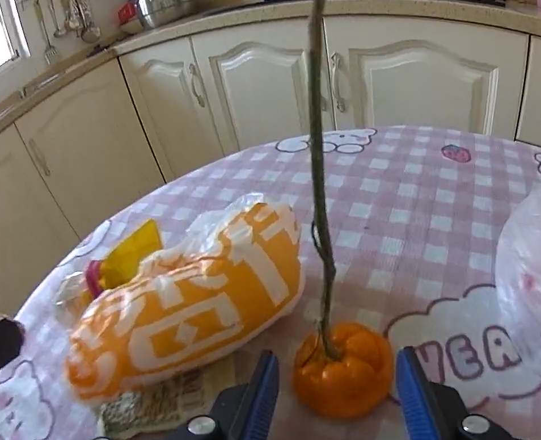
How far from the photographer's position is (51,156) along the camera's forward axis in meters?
0.965

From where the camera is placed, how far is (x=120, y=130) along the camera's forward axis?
117.2cm

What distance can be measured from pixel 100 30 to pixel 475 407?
1.906m

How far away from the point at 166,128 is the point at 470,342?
1.215 meters

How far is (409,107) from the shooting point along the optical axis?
2.126 ft

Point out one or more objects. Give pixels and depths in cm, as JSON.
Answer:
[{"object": "tablecloth", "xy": [445, 174], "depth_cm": 20.7}]

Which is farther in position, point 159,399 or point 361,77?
point 361,77

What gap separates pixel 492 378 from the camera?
107 millimetres

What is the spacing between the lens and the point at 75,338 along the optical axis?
0.107m

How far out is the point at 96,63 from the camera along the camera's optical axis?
39.74 inches

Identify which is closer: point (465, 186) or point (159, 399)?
point (159, 399)

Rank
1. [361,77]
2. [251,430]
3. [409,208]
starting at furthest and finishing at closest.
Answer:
[361,77] > [409,208] > [251,430]

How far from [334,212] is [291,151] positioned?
84 millimetres

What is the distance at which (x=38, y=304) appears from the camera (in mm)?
211

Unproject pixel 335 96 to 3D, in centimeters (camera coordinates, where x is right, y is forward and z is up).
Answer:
(13.5, 73.5, 27.6)

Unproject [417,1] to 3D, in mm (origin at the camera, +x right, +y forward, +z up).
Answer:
(233, 494, 399)

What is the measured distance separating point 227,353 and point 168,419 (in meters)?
0.038

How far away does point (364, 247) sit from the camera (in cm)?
17.7
